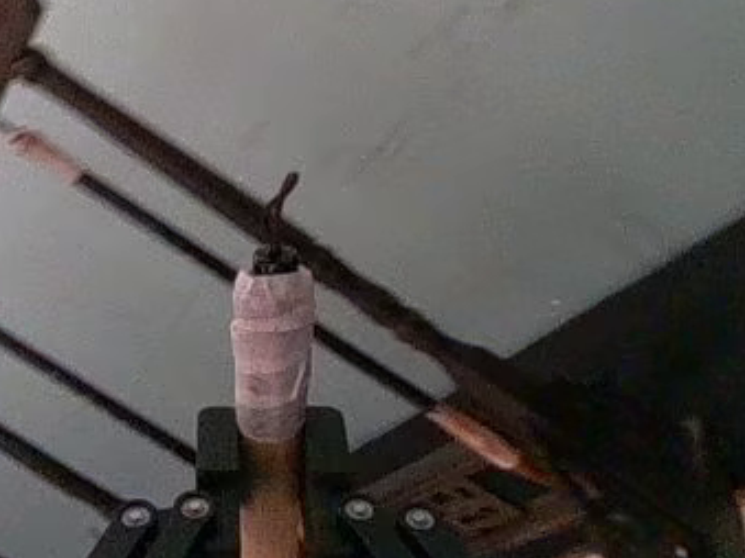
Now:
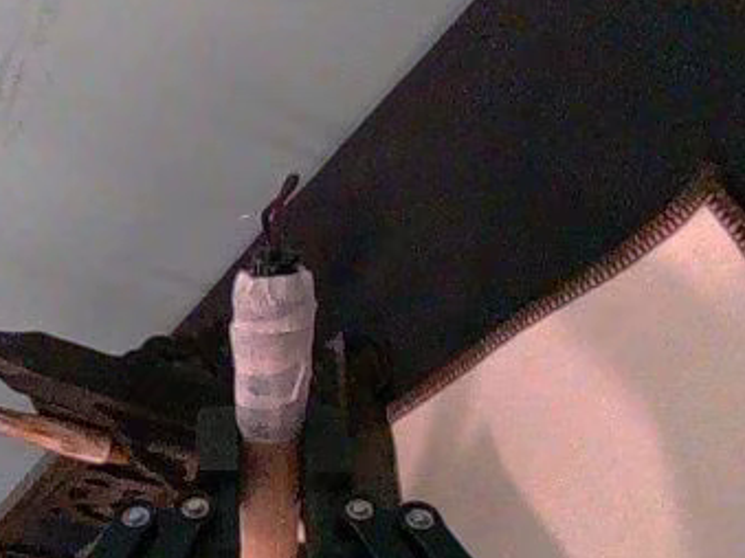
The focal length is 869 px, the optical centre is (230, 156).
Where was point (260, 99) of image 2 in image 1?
[609, 200]
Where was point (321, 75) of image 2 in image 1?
[674, 190]
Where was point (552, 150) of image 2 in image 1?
out of view
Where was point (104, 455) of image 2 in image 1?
[512, 463]
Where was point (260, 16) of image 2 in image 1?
[637, 129]
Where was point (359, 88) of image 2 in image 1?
[706, 208]
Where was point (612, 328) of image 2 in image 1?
out of view
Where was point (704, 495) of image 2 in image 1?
out of view
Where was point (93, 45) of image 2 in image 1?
[479, 126]
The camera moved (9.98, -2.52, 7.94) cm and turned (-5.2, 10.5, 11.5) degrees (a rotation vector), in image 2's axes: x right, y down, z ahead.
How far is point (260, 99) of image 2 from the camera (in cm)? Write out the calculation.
In image 1: (609, 200)
Lens distortion: small
Without the rotation = (609, 200) rotated by (5.2, -10.5, -11.5) degrees = (427, 64)
Parallax in x = 427 - 260 = 167 px
Pixels from centre = 427 - 230 = 197 px
Depth = (focal length * move right - pixels from centre * move ahead) / parallax = (869 * 9.98 - 197 * 7.94) / 167 = (8672.62 - 1564.18) / 167 = 7108.44 / 167 = 42.6 cm
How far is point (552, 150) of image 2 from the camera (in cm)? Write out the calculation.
In image 1: out of view, so can't triangulate
Estimated depth: about 28.5 cm
